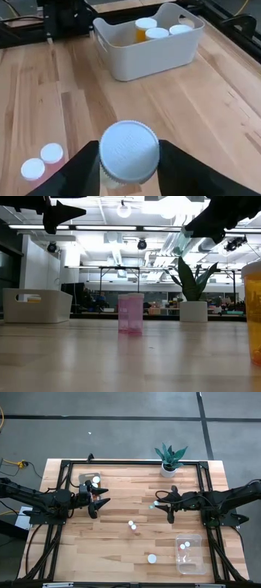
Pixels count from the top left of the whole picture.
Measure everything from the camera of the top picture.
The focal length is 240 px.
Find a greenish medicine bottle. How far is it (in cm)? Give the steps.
Position in the image: (127, 154)
Endpoints: (127, 120), (130, 183)
Span in pixels = sqrt((130 - 127)^2 + (183 - 120)^2) = 63 px
Actual span: about 2.8 cm
Depth = focal length * actual span / span in pixels = 240 * 2.8 / 63 = 10.7 cm
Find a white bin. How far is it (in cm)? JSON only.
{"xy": [148, 39], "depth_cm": 45.1}
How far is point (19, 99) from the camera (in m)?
0.452
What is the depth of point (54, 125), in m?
0.399
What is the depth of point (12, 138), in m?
0.384
